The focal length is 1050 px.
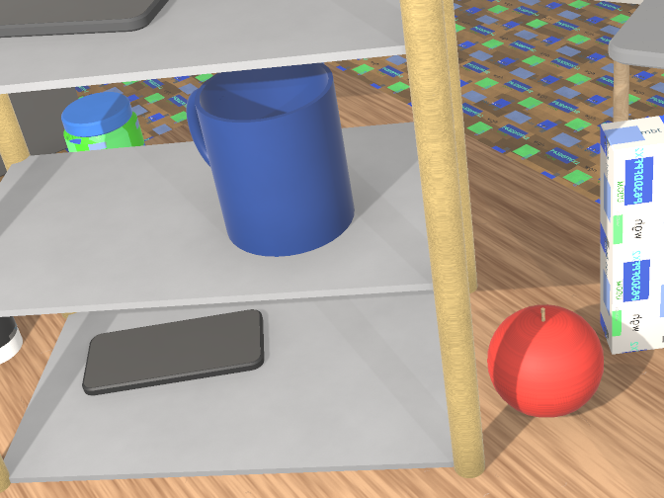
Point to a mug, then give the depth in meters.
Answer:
[275, 157], 0.629 meters

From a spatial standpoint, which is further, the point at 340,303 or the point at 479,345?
the point at 340,303

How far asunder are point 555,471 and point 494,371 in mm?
78

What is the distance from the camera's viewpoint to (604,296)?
78.3 cm

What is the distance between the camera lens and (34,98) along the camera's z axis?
2755 millimetres

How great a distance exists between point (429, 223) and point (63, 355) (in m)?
0.408

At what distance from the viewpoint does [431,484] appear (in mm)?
708

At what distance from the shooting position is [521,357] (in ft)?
2.311

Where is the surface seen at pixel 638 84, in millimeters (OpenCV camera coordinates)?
(786, -422, 2692)

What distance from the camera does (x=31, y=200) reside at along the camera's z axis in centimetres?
77.8

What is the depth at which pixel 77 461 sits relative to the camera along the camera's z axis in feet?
2.522

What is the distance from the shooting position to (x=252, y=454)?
749mm

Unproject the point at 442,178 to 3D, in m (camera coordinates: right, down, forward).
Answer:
(0.060, -0.038, 0.570)

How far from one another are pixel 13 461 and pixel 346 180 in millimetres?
334

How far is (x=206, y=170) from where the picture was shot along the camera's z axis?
2.544 ft

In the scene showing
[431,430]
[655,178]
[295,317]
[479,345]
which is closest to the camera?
[655,178]

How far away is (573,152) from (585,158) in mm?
39

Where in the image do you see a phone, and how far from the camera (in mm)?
(174, 352), 842 mm

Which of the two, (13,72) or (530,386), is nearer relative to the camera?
(13,72)
